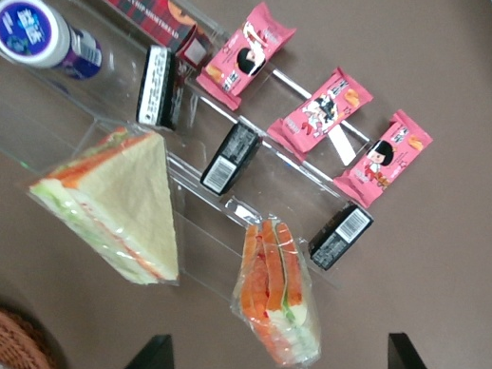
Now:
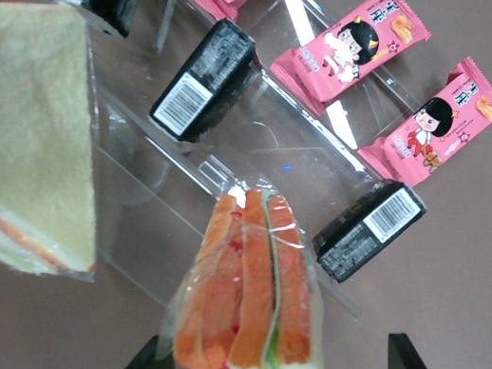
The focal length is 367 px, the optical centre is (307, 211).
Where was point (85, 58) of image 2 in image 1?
[164, 158]
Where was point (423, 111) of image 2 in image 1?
[372, 150]
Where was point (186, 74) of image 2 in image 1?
[220, 157]
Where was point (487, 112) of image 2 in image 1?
[417, 145]
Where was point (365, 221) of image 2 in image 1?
[336, 231]
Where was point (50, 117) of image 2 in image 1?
[154, 196]
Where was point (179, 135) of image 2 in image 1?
[219, 192]
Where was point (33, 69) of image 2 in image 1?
[146, 174]
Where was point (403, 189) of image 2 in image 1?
[357, 209]
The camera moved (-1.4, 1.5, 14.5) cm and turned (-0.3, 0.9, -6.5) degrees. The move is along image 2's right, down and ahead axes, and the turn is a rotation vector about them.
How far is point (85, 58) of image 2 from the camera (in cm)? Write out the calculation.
Same point in image 1: (164, 158)
Lens distortion: small
With the camera's turn undone = (164, 158) rotated by (0.3, -0.9, 6.5) degrees = (164, 139)
Shift in y = 139 - 58 = 81 px
Pixels from centre = 139 - 211 = -72 px
Depth = (focal length * move down - pixels from centre * move ahead) / shift = (367 * 1.5 - (-72) * 14.5) / 81 = (550.5 - (-1044)) / 81 = 1594.5 / 81 = 19.7 cm
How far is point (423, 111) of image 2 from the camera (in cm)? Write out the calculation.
Same point in image 1: (372, 150)
Lens distortion: small
With the camera's turn undone = (372, 150) rotated by (0.3, -0.9, 6.5) degrees = (373, 156)
Shift in x = 373 - 423 = -50 px
Pixels from centre = 373 - 307 = 66 px
Depth = (focal length * move right - pixels from centre * move ahead) / shift = (367 * (-1.4) - 66 * 14.5) / (-50) = (-513.8 - 957) / (-50) = -1470.8 / (-50) = 29.4 cm
